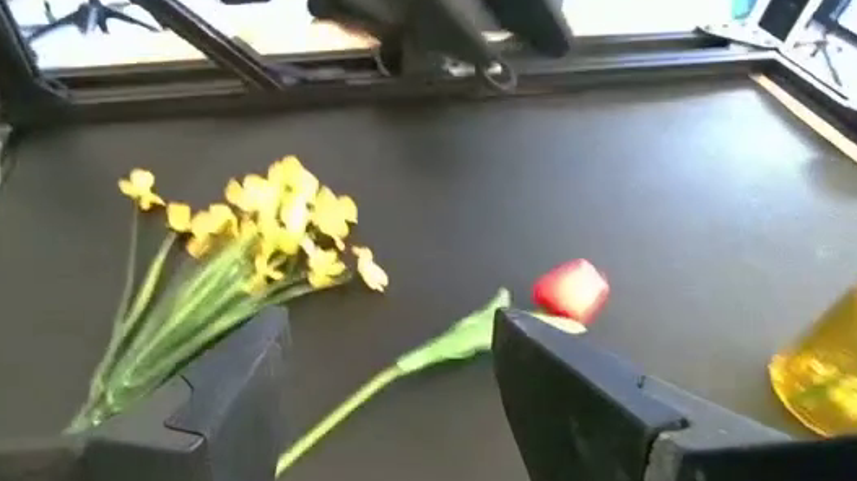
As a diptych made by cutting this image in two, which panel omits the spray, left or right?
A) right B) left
A
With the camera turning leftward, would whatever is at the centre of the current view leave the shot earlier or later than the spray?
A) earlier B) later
A
